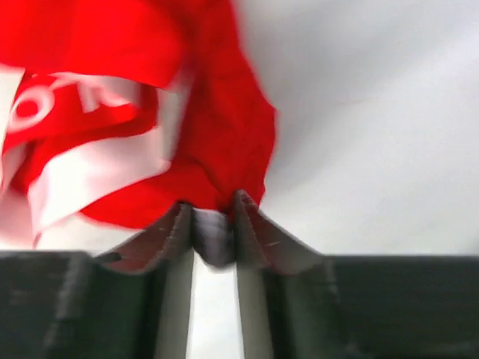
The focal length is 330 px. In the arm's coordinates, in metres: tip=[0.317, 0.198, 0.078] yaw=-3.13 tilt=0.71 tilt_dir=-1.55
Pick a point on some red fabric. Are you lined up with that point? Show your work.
Red fabric: at (132, 14)
Spot straight below the gripper: (213, 194)
Offset right in the picture: about -0.033 m
Offset up in the picture: about 0.076 m
Picture right, in the arm's axes = (cos(yaw), sin(yaw)) = (cos(-3.13), sin(-3.13)) = (-1.000, -0.012)
Picture up, in the arm's axes = (-sin(yaw), cos(yaw)) = (0.012, -1.000)
Move = offset right * picture right + offset up * picture up = -0.033 * (-1.000, -0.012) + 0.076 * (0.012, -1.000) = (0.034, -0.076) m
Target = tip + move = (0.317, 0.198) + (0.034, -0.076) = (0.351, 0.122) m
Distance to move = sqrt(0.034^2 + (-0.076)^2) = 0.083 m
Lined up (within 0.02 m)? 0.083 >= 0.02, so no
